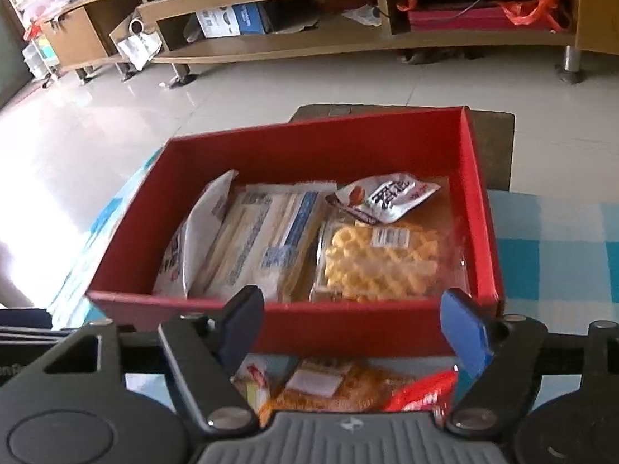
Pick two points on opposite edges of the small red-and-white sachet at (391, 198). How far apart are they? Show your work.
Actual span ≈ 7.9 cm
Edges: (341, 207), (437, 191)
Apparent span = √((437 − 341)² + (207 − 191)²) = 97 px
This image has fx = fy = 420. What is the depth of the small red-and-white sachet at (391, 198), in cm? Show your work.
Depth = focal length × actual span / apparent span = 420 × 7.9 / 97 = 34.2 cm
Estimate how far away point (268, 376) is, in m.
0.260
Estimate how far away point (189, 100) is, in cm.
112.9
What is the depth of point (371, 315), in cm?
21.8
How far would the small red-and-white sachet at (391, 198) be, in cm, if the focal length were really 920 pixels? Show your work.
Depth = focal length × actual span / apparent span = 920 × 7.9 / 97 = 74.9 cm
